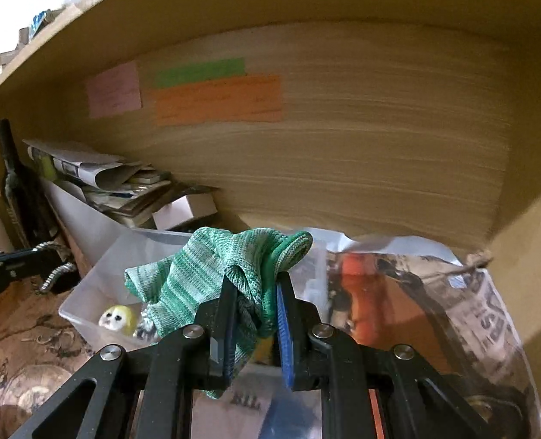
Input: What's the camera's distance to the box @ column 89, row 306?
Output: ~24.0 cm
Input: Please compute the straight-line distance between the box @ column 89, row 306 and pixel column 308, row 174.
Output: ~32.3 cm
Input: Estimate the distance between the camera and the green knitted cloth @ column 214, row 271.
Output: ~12.8 cm
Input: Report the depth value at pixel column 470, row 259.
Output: ~30.7 cm
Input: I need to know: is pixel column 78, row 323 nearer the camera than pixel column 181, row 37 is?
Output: yep
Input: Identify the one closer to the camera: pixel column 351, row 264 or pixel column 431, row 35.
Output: pixel column 431, row 35
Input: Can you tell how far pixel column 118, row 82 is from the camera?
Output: ~36.0 cm
